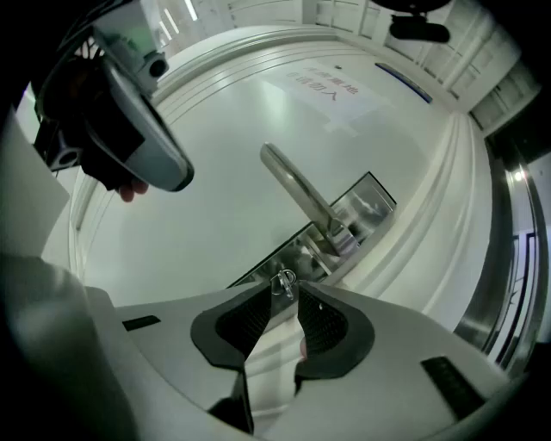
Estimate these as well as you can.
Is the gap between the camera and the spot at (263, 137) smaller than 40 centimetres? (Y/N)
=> Y.
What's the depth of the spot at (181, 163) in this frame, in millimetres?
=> Approx. 64 millimetres.
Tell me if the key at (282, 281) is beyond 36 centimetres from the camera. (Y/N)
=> N.
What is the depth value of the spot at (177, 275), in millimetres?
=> Approx. 171 millimetres.
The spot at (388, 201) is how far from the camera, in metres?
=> Approx. 0.172 metres.
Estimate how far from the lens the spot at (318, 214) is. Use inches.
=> Approx. 4.3 inches.
